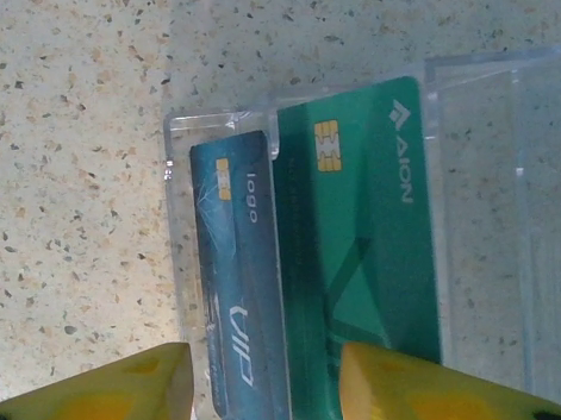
(1) What's the depth of the surface at (143, 144) in this frame?
1: 17 mm
2: 71 mm
3: 35 mm
4: 146 mm
Solution: 4
(2) Distance of the surface at (199, 356) from the lens?
1: 251 mm
2: 155 mm
Solution: 2
(3) Please compute the straight-line distance between the surface at (430, 137) and the surface at (210, 62).
1: 166 mm
2: 77 mm
Solution: 2
